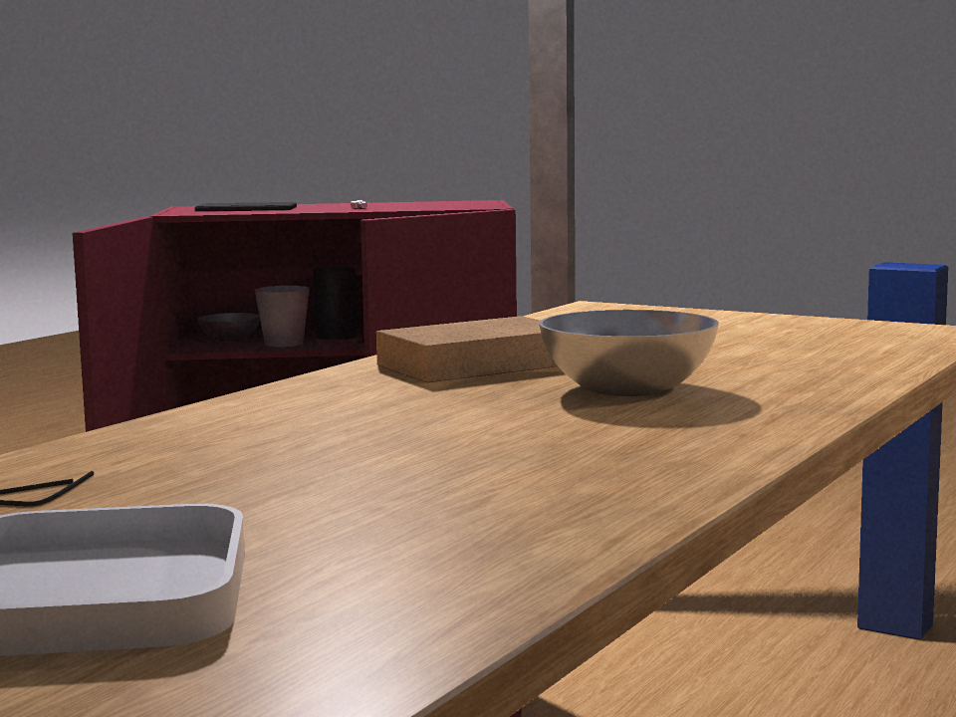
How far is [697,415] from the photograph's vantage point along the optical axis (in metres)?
1.083

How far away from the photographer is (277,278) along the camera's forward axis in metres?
2.360

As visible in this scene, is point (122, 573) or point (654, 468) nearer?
point (122, 573)

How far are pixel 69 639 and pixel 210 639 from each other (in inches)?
2.44

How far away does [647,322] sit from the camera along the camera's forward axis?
1247 millimetres

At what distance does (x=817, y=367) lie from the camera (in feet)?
4.161

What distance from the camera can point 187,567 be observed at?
2.410 ft

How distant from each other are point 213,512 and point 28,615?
0.165 metres

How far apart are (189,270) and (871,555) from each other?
138.4 cm

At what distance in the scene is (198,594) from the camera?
63.8 cm

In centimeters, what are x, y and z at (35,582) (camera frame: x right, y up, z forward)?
(-22.5, -11.3, 71.5)

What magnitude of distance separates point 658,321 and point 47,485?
563 millimetres

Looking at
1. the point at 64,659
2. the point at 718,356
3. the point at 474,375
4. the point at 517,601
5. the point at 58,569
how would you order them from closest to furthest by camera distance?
the point at 64,659
the point at 517,601
the point at 58,569
the point at 474,375
the point at 718,356

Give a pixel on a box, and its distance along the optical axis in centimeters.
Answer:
(464,349), 124.2 centimeters

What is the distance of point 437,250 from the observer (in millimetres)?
2069

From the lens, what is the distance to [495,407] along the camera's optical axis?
112.4 centimetres

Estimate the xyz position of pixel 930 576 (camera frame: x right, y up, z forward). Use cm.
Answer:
(86.5, -41.6, 269.3)

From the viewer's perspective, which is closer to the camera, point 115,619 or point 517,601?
point 115,619
